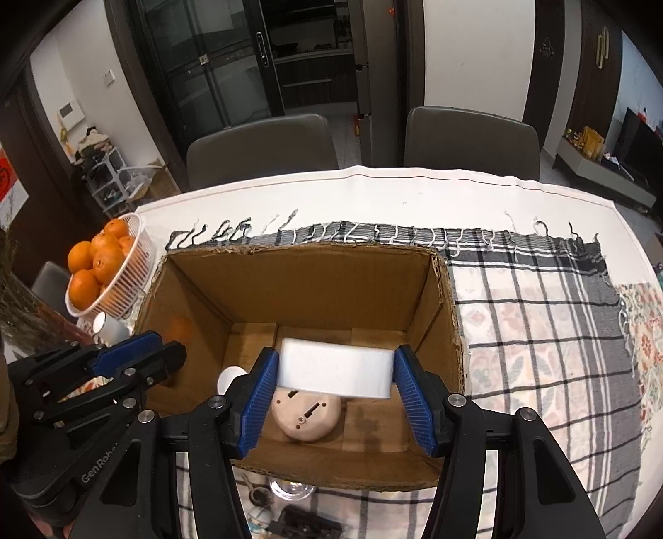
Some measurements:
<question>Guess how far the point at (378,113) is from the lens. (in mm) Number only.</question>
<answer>1234</answer>
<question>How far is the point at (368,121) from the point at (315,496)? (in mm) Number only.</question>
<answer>1669</answer>
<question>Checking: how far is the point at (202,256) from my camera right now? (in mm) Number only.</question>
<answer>195</answer>
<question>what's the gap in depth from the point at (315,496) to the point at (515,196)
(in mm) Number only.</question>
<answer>208</answer>
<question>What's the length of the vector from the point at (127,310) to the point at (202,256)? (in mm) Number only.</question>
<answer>334</answer>
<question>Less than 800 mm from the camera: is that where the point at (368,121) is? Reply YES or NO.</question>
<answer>NO</answer>
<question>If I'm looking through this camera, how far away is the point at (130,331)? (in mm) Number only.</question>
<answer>327</answer>
